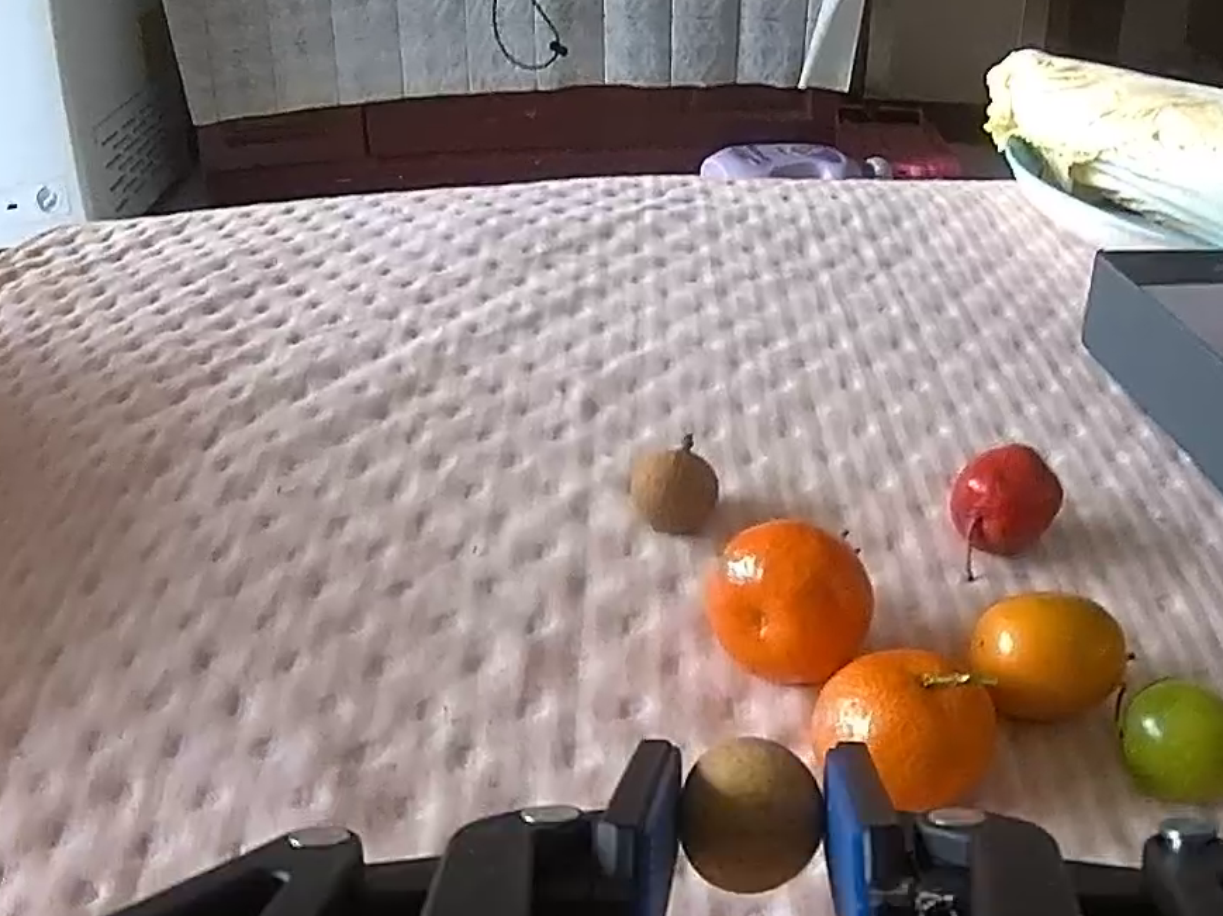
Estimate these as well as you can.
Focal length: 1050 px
Toward the covered cabinet at pixel (393, 4): must the red fruit at pixel (1005, 500) shift left or right in the frame?
Answer: Left.
Compared to the yellow-orange fruit at pixel (1044, 654), is the small brown round fruit at pixel (749, 813) more to the left or to the right in this photo?
Answer: Left.
The small brown round fruit at pixel (749, 813) is the target. Which way does the green fruit at pixel (1184, 740) have to move in the image to reach it, right or left?
Answer: Left.
Reply with right or left: which side of the small brown round fruit at pixel (749, 813) is the plate at pixel (1054, 196) on in the image?
Answer: Right.
Is the red fruit at pixel (1005, 500) too broad to fit between fingers with a 77 millimetres opening? (yes/no)
Answer: No.
The red fruit at pixel (1005, 500) is staying where it is; to get the plate at pixel (1054, 196) there, must it go farther from the camera or closer to it?
Answer: Closer.
Up or down in the image: which way must the covered cabinet at pixel (393, 4) move to reach the yellow-orange fruit at pixel (1044, 654)?
Answer: Down.
If the robot picked up the red fruit at pixel (1005, 500), which way would it have to carry it in the image to reach the green fruit at pixel (1184, 740), down or up?
Answer: Down.
